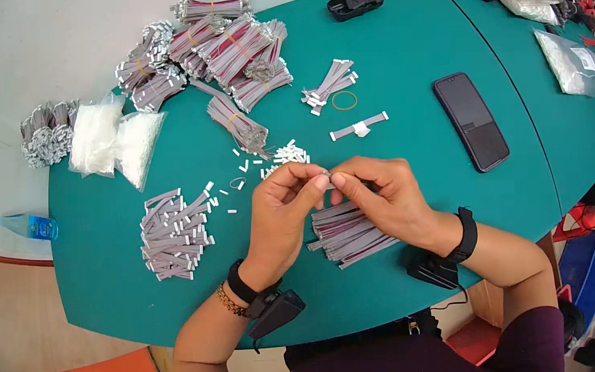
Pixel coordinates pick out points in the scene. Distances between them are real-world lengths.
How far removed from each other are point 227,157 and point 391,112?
0.845 feet

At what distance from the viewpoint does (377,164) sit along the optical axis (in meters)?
0.22

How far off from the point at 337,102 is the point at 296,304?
28.0 cm

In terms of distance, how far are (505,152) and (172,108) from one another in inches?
23.24

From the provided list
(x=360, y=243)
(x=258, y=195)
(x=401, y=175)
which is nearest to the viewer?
(x=401, y=175)

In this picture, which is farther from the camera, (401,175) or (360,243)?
(360,243)

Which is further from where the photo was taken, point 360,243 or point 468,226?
point 360,243

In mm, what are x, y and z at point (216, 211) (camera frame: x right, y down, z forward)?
(-122, 41, 358)

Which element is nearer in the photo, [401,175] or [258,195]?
[401,175]

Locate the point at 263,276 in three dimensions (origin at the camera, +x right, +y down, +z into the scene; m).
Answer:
(-0.036, 0.095, 0.243)

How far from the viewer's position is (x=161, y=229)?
0.34 meters

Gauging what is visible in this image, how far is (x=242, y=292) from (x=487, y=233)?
0.30 meters

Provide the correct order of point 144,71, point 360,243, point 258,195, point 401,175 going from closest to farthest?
point 401,175
point 258,195
point 360,243
point 144,71

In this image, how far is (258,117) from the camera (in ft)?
1.22

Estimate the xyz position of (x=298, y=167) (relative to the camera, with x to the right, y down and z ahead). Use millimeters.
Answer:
(1, -19, 254)

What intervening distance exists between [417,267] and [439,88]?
268mm

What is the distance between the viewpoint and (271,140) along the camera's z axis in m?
0.36

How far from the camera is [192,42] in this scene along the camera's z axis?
0.30 meters

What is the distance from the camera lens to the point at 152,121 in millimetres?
386

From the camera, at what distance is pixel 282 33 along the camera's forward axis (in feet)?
1.08

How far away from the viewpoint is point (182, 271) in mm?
348

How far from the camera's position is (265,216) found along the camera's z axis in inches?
9.54

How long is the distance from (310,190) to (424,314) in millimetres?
427
